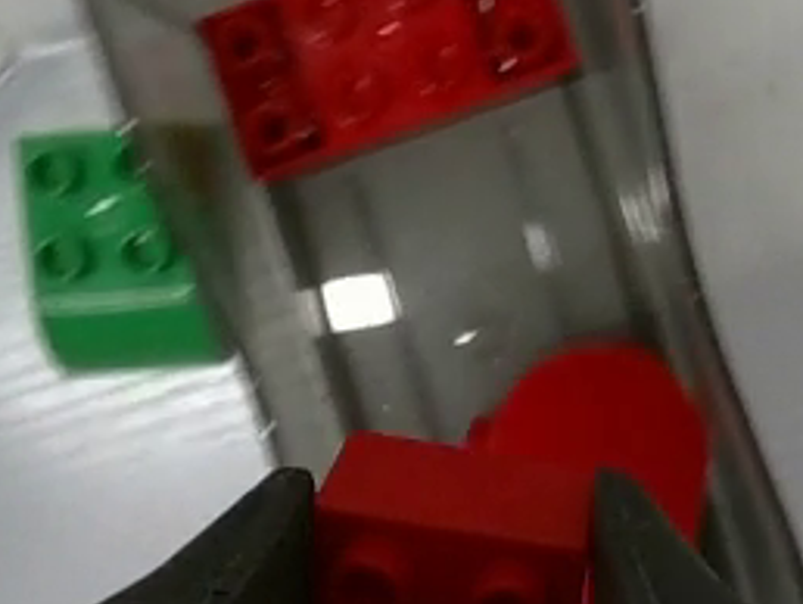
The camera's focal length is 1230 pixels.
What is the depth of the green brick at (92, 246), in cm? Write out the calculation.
Actual span: about 4.8 cm
Endpoints: (45, 133), (143, 366)
Span in pixels = sqrt((143 - 45)^2 + (366 - 133)^2) = 253 px
Distance from the camera = focal length * actual span / span in pixels = 1230 * 4.8 / 253 = 23.3 cm
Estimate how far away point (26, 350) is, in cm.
25.1
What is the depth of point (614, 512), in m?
0.128
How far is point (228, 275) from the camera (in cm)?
20.6
